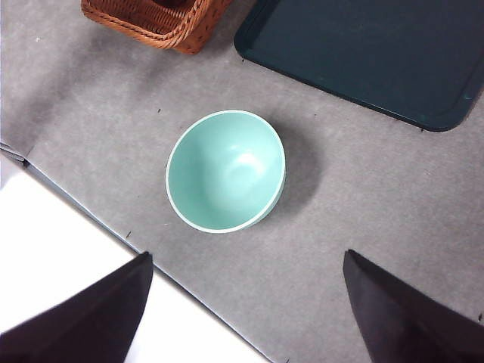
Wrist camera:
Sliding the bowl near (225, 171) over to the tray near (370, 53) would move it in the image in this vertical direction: up.
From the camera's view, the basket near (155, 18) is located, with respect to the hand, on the left.
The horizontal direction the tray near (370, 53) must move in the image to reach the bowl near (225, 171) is left.
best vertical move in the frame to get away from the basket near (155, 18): down
